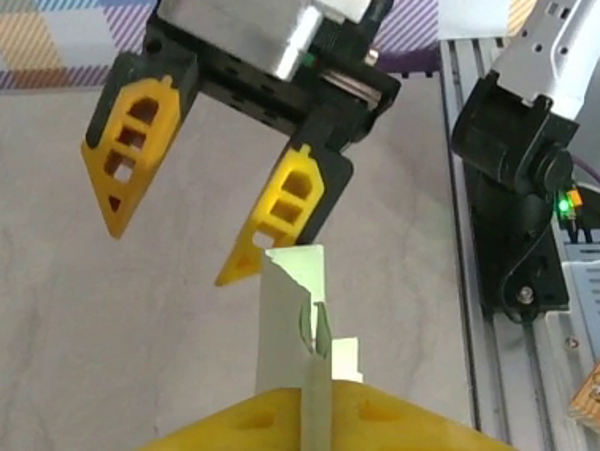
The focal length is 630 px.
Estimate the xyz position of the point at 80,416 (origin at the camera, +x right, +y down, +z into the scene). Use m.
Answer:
(-0.173, 0.150, 0.501)

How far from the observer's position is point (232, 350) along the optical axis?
52.6cm

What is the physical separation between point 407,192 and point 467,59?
247 mm

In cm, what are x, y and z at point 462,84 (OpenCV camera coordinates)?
(19.4, -16.7, 72.9)

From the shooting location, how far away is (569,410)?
0.448 m

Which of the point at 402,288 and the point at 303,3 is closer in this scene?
the point at 303,3

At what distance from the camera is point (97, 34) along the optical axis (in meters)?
0.844

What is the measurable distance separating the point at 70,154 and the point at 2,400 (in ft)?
1.003

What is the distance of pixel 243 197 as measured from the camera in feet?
2.111

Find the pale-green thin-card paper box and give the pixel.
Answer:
(291,321)

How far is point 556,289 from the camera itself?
0.510 metres

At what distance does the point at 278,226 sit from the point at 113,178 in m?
0.063

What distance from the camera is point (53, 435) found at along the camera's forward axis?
49.3 cm

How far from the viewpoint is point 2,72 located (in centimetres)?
90.7

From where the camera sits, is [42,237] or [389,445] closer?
[389,445]

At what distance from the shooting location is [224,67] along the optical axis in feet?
0.756

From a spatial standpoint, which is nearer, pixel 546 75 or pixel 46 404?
pixel 546 75
